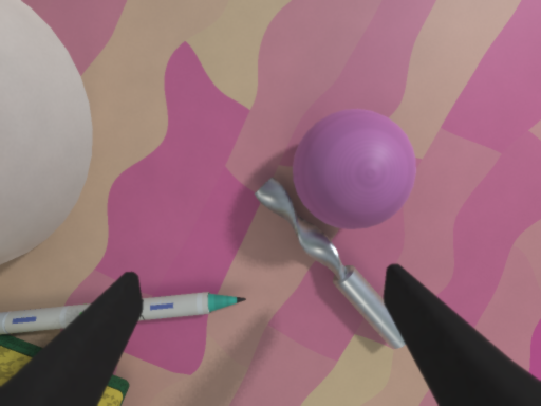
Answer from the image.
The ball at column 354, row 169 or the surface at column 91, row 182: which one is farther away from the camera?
The surface at column 91, row 182.
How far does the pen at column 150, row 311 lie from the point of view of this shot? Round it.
~13 centimetres.
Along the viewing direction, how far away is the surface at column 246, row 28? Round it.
~13 centimetres.
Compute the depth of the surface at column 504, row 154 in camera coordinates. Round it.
~14 centimetres.
